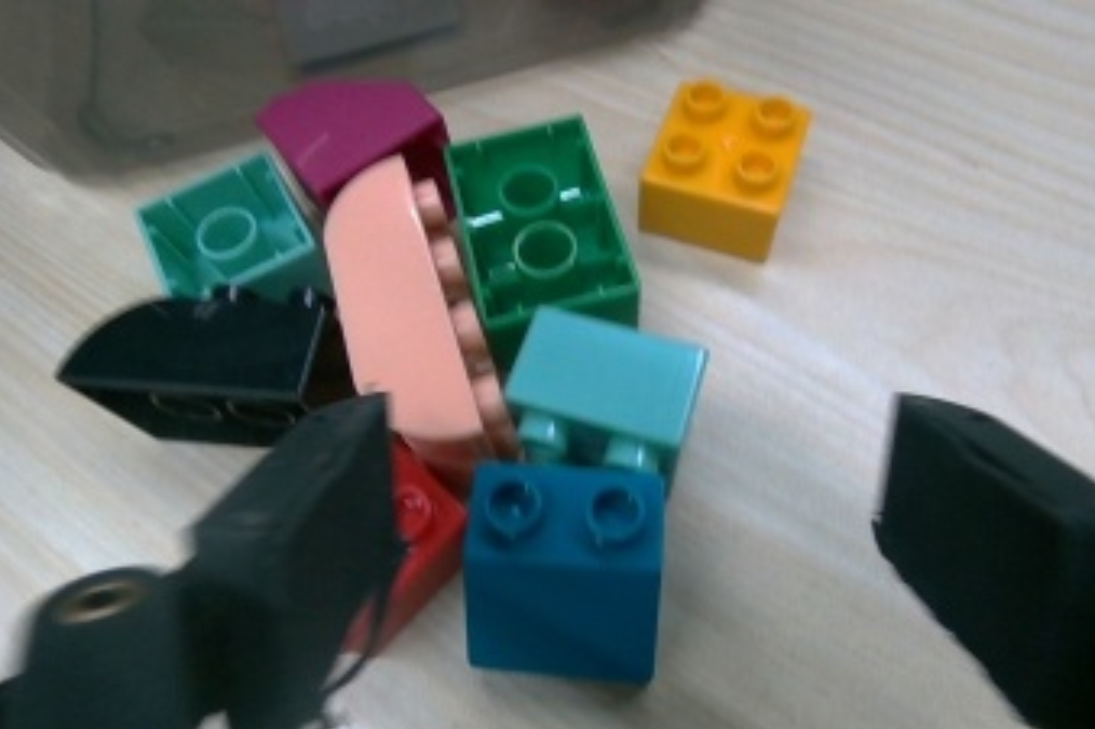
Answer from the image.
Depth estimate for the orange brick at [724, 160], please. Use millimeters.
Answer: It's about 155 mm away.
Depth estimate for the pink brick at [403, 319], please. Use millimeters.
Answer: It's about 128 mm away.
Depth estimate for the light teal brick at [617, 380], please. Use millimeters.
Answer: It's about 121 mm away.
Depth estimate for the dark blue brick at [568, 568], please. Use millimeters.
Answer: It's about 109 mm away.
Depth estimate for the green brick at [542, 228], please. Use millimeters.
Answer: It's about 146 mm away.
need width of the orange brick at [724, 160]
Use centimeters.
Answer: I'd say 3.2 cm.
